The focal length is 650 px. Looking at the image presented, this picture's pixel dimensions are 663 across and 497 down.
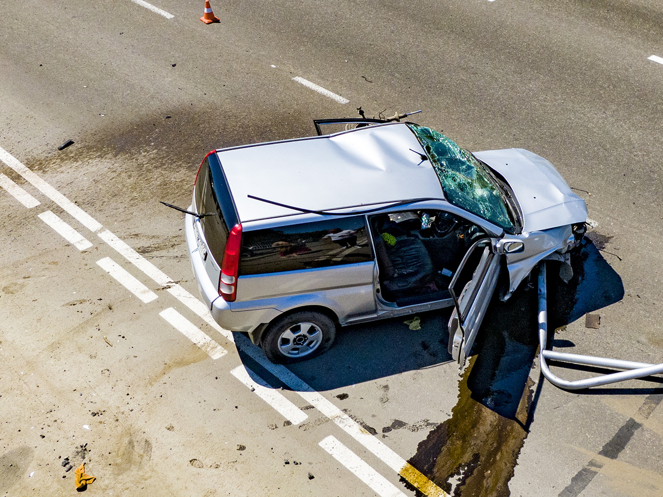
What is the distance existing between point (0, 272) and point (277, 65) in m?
5.26

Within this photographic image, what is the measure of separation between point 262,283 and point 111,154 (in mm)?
4358

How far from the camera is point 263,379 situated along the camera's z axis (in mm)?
6104

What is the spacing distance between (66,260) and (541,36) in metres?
8.03

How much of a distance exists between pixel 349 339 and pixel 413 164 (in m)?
1.83

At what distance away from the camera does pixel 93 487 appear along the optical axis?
532 cm

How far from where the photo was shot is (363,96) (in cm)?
959

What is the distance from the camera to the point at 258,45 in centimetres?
1081

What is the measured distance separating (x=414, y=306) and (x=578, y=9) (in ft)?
25.2

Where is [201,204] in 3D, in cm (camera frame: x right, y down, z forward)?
(-119, -40, 604)

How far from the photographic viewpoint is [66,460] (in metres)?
5.50

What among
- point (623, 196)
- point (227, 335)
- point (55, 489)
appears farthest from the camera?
point (623, 196)

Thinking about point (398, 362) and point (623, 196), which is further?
point (623, 196)

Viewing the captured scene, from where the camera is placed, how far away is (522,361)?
20.2 ft

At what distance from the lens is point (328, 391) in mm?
5991

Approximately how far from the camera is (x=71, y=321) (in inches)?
262

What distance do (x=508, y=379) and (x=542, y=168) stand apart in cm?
250

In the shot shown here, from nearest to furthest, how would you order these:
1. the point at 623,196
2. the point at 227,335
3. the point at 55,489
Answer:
the point at 55,489
the point at 227,335
the point at 623,196

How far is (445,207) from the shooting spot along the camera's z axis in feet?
18.8

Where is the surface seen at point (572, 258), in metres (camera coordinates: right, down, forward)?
(2.70, 0.12, 7.08)

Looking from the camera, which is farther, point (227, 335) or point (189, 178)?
point (189, 178)

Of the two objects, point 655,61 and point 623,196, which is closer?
point 623,196

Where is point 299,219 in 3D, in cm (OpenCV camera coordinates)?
(-26, -24, 539)
